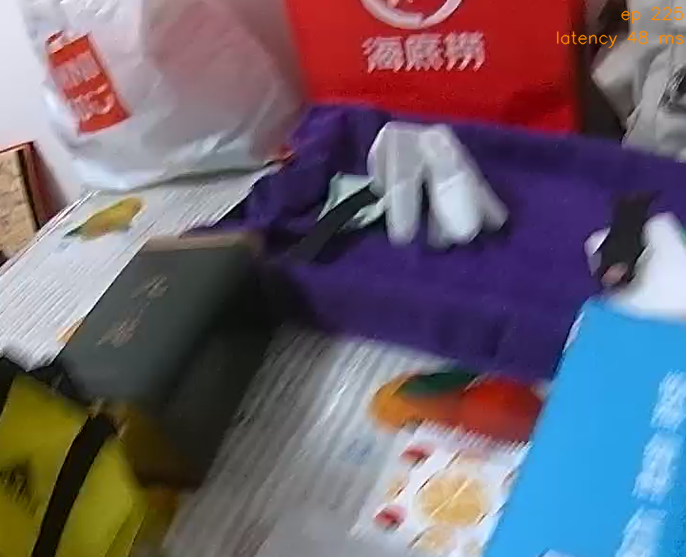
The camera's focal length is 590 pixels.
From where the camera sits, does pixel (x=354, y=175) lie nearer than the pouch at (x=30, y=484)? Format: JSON {"estimate": false}
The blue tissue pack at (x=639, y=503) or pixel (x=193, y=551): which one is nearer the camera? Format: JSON {"estimate": "blue tissue pack at (x=639, y=503)"}
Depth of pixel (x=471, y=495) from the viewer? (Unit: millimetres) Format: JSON {"estimate_mm": 222}
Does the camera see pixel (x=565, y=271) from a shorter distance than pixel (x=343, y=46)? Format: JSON {"estimate": true}
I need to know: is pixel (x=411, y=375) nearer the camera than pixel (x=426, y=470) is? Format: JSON {"estimate": false}
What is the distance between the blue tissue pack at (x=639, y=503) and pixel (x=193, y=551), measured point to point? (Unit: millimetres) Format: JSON {"estimate_mm": 182}
